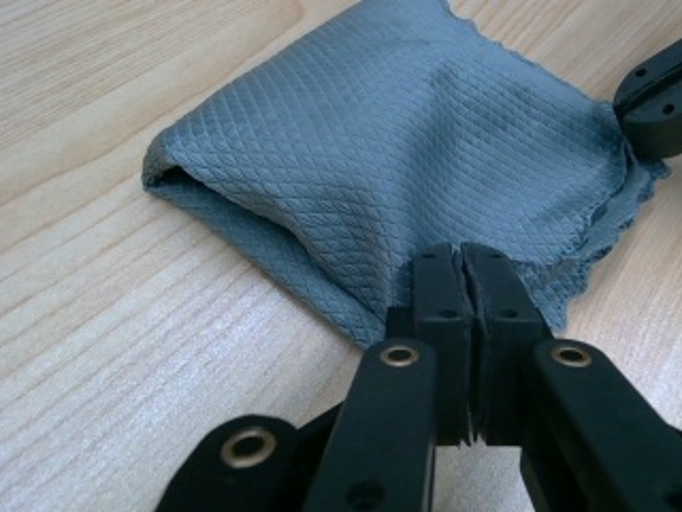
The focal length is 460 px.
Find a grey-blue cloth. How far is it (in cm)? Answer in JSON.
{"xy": [397, 141], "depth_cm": 10.1}
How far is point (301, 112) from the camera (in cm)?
10.1
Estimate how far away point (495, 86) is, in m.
0.128
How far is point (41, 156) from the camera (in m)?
0.128
